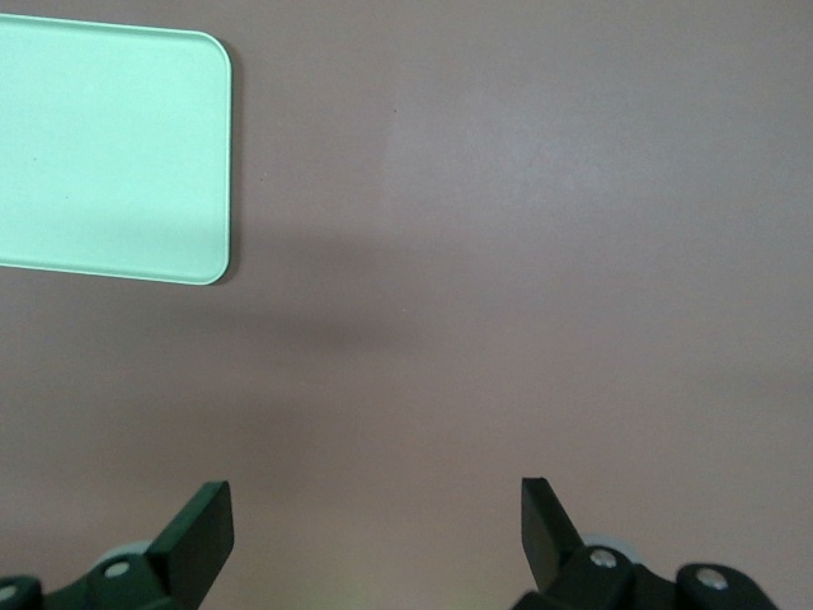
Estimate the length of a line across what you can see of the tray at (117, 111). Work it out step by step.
Real span: about 26.7 cm
Edges: (112, 275), (116, 26)
Apparent span = sqrt((116 - 112)^2 + (275 - 26)^2) = 249 px
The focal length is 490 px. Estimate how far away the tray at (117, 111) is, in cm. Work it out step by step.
Depth = focal length * real span / apparent span = 490 * 26.7 / 249 = 52.5 cm
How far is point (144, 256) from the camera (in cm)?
56.2
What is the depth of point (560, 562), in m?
0.112
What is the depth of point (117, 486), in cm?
63.6
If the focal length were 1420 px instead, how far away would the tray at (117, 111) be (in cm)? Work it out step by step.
Depth = focal length * real span / apparent span = 1420 * 26.7 / 249 = 152.3 cm
